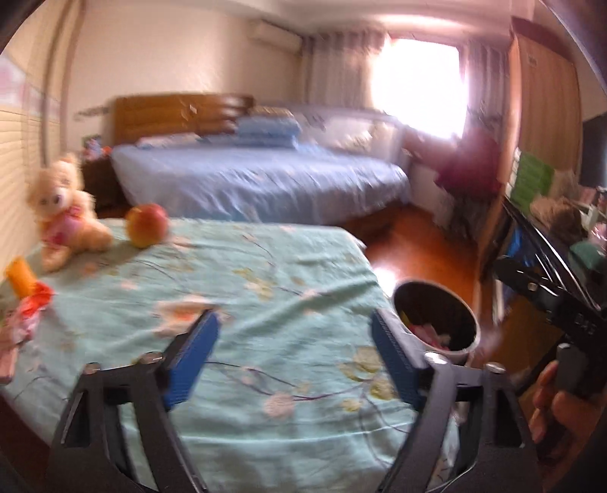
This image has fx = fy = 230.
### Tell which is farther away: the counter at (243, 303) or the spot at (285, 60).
The spot at (285, 60)

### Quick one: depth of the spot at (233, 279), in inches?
13.9 in

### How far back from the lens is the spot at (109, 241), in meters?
0.371 m

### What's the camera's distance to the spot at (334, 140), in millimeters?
2107 mm

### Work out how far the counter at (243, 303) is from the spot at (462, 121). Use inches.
106.0 in

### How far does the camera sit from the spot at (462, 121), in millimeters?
1676 mm

